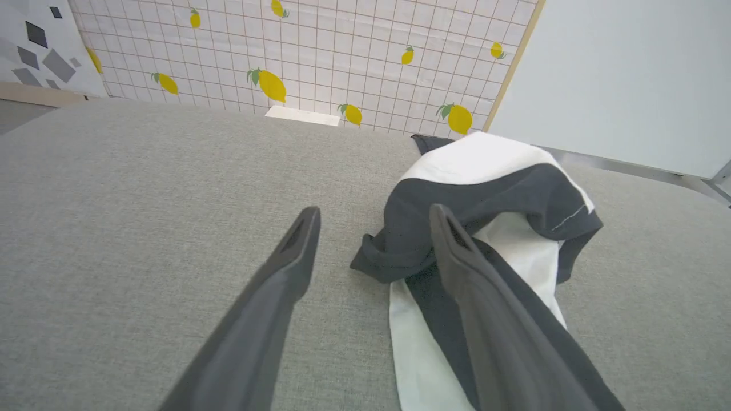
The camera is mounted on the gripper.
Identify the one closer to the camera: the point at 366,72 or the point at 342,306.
point at 342,306

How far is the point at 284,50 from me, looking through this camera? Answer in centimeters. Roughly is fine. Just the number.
76

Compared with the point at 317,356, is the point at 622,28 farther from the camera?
yes

